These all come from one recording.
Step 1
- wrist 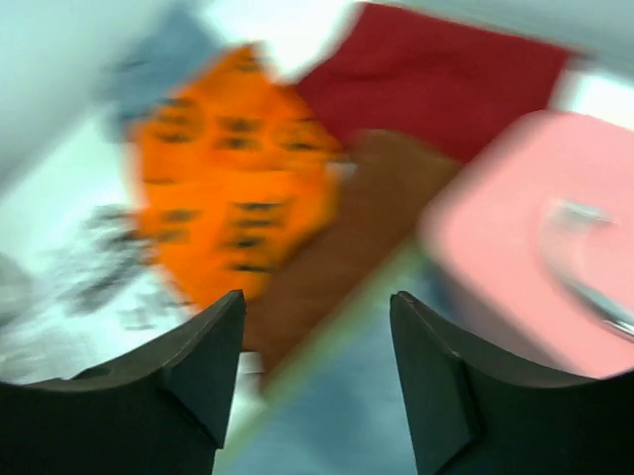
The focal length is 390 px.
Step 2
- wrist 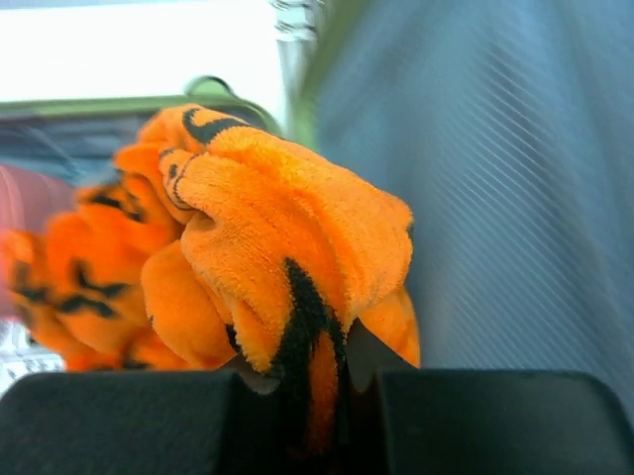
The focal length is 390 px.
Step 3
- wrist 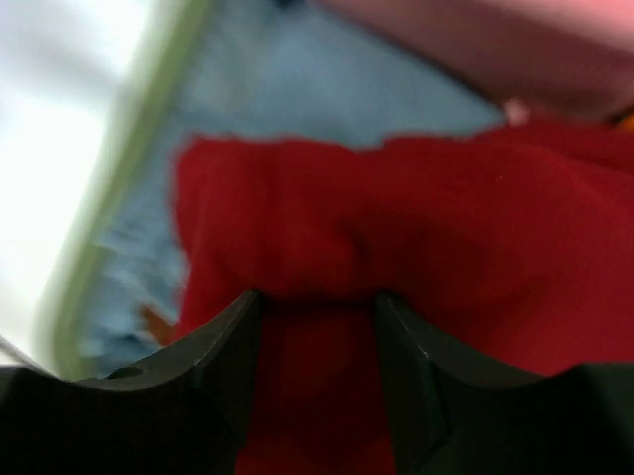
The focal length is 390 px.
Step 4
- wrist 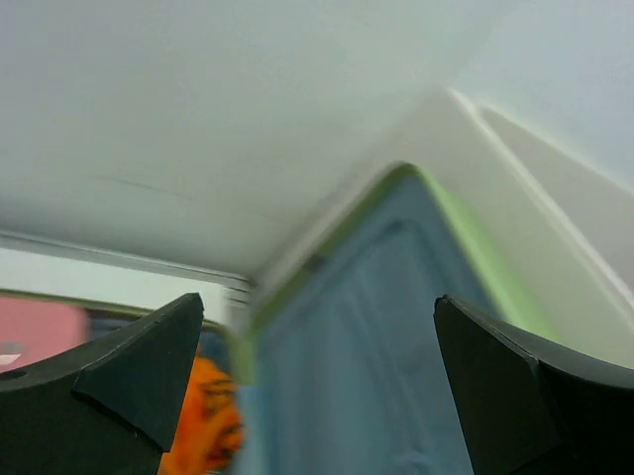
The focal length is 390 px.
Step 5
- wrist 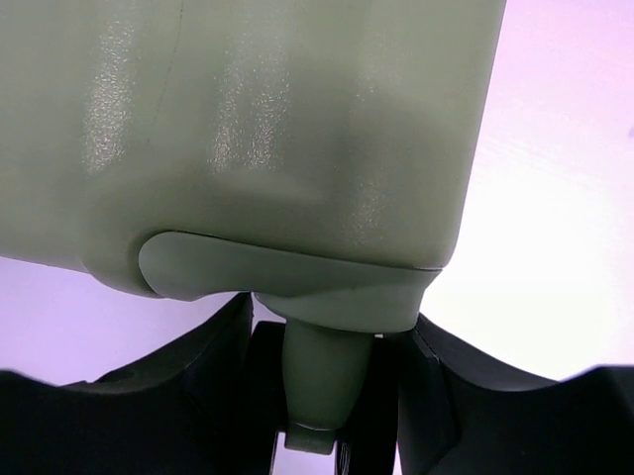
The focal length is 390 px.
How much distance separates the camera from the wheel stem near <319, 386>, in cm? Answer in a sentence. In this image, the depth of the wheel stem near <319, 386> is roughly 10.6 cm.
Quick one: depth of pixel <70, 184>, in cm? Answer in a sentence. The estimated depth of pixel <70, 184> from the camera is 9.5 cm.
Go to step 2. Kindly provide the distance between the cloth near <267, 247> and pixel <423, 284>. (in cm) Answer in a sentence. In the real scene, the cloth near <267, 247> and pixel <423, 284> are separated by 16.1 cm, point to point.
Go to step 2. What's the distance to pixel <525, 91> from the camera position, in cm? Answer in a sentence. Measured from the camera, pixel <525, 91> is 14.9 cm away.
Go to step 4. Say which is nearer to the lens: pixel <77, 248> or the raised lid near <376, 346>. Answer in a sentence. Between pixel <77, 248> and the raised lid near <376, 346>, the one more in the foreground is the raised lid near <376, 346>.
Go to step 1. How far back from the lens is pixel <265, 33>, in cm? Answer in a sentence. Pixel <265, 33> has a depth from the camera of 61.2 cm.
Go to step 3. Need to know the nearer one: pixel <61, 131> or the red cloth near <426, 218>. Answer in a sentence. From the camera's viewpoint, the closer of pixel <61, 131> and the red cloth near <426, 218> is the red cloth near <426, 218>.
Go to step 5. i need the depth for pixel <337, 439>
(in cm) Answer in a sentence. The camera is separated from pixel <337, 439> by 11.0 cm.
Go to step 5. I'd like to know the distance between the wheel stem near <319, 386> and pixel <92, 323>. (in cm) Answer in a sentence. From the wheel stem near <319, 386> to pixel <92, 323> it is 30.3 cm.
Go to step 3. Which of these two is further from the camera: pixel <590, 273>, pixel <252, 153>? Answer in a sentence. Between pixel <590, 273> and pixel <252, 153>, the greater distance from the camera belongs to pixel <252, 153>.
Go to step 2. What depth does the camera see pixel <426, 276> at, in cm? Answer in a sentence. The picture puts pixel <426, 276> at a depth of 22.7 cm.
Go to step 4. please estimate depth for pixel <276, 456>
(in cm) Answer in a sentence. The depth at pixel <276, 456> is 49.7 cm.
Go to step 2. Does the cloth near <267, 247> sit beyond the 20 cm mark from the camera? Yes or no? No.
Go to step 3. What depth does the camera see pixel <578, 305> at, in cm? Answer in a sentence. The depth at pixel <578, 305> is 11.7 cm.
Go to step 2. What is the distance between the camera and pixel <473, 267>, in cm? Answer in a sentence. From where the picture was taken, pixel <473, 267> is about 19.0 cm away.
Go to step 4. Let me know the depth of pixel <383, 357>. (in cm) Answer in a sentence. Pixel <383, 357> is at a depth of 41.4 cm.
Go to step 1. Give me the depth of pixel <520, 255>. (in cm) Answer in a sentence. The camera sees pixel <520, 255> at a depth of 19.9 cm.
